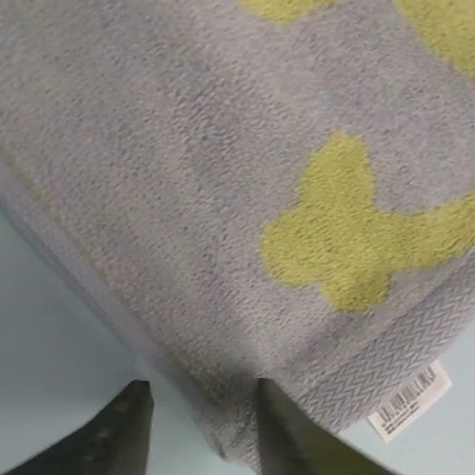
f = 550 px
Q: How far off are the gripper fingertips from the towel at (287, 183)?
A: around 5.9 cm
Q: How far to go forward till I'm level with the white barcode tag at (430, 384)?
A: around 1.4 cm
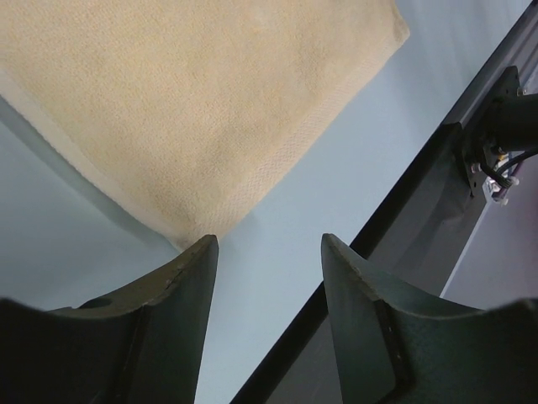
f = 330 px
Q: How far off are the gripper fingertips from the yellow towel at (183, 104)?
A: around 7.4 cm
